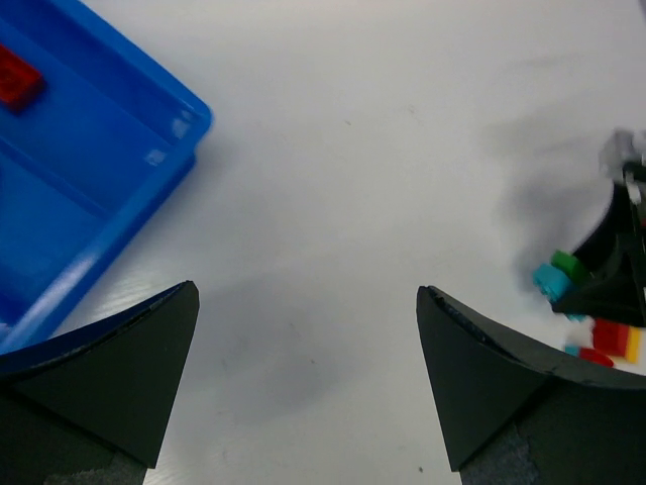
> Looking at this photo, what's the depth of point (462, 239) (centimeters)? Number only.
42.6
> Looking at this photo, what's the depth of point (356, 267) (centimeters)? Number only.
37.4
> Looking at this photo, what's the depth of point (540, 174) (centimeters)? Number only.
48.7
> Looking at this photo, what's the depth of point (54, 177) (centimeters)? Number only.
28.7
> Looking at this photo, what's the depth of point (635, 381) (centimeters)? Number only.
6.5
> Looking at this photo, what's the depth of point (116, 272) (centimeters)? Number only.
29.8
